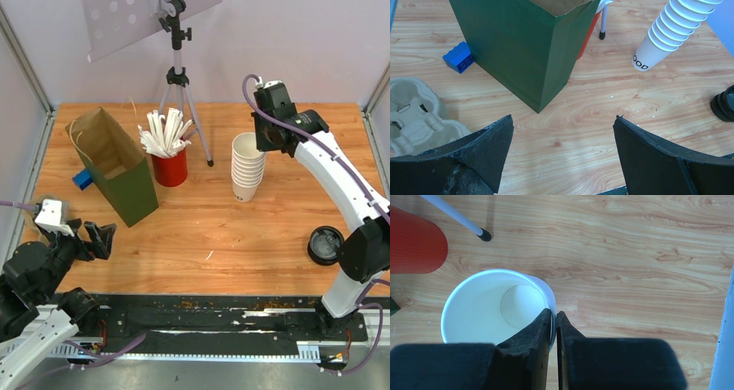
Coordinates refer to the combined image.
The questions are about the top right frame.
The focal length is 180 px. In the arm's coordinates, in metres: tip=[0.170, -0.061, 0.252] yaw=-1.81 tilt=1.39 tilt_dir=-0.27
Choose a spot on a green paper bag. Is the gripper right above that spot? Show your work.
Green paper bag: pixel (528, 48)
Where the gripper would land: (540, 163)
Error right in the image ≈ -0.041 m
Error up in the image ≈ 0.119 m
Image right, in the arm's axes = (cos(yaw), sin(yaw)) = (cos(-1.81), sin(-1.81)) = (-0.237, -0.972)
Image up, in the arm's axes = (-sin(yaw), cos(yaw)) = (0.972, -0.237)
Move = error right · image right + error up · image up = -0.041 · (-0.237, -0.972) + 0.119 · (0.972, -0.237) = (0.125, 0.012) m
Goal = tip + move = (0.170, -0.061) + (0.125, 0.012) = (0.295, -0.049) m
Length of the move = √(0.125² + 0.012²) = 0.126 m
Lined up (within 0.02 m)? 0.126 ≥ 0.02, so no
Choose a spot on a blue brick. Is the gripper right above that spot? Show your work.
Blue brick: pixel (459, 56)
Where the gripper would land: (540, 163)
Error right in the image ≈ -0.203 m
Error up in the image ≈ 0.215 m
Image right, in the arm's axes = (cos(yaw), sin(yaw)) = (cos(-1.81), sin(-1.81)) = (-0.237, -0.972)
Image up, in the arm's axes = (-sin(yaw), cos(yaw)) = (0.972, -0.237)
Move = error right · image right + error up · image up = -0.203 · (-0.237, -0.972) + 0.215 · (0.972, -0.237) = (0.257, 0.146) m
Goal = tip + move = (0.170, -0.061) + (0.257, 0.146) = (0.427, 0.085) m
Length of the move = √(0.257² + 0.146²) = 0.296 m
Lined up (within 0.02 m)? 0.296 ≥ 0.02, so no
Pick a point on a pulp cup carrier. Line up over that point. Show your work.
Pulp cup carrier: pixel (414, 114)
Where the gripper would land: (540, 163)
Error right in the image ≈ -0.230 m
Error up in the image ≈ 0.066 m
Image right, in the arm's axes = (cos(yaw), sin(yaw)) = (cos(-1.81), sin(-1.81)) = (-0.237, -0.972)
Image up, in the arm's axes = (-sin(yaw), cos(yaw)) = (0.972, -0.237)
Move = error right · image right + error up · image up = -0.230 · (-0.237, -0.972) + 0.066 · (0.972, -0.237) = (0.119, 0.208) m
Goal = tip + move = (0.170, -0.061) + (0.119, 0.208) = (0.289, 0.147) m
Length of the move = √(0.119² + 0.208²) = 0.240 m
Lined up before the move (within 0.02 m)? 0.240 ≥ 0.02, so no
